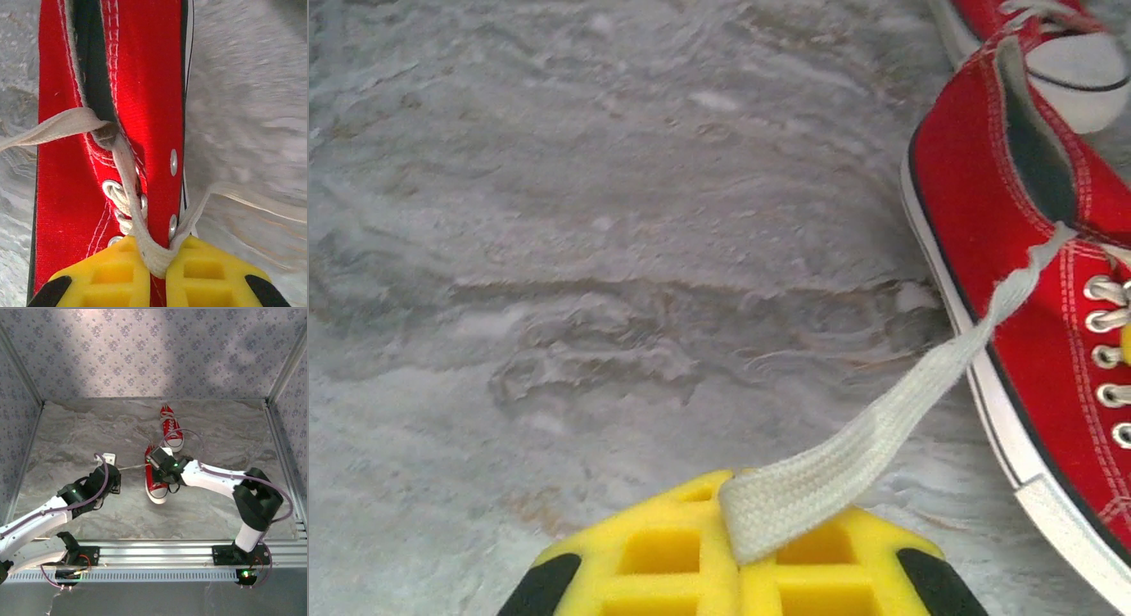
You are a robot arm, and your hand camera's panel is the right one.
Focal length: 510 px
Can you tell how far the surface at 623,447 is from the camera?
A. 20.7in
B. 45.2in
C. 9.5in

C. 9.5in

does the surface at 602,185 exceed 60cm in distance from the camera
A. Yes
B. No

B. No

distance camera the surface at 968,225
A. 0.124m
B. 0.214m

B. 0.214m

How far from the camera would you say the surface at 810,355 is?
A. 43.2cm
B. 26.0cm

B. 26.0cm

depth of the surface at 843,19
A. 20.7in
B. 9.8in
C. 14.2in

C. 14.2in

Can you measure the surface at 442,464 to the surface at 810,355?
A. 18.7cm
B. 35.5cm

A. 18.7cm

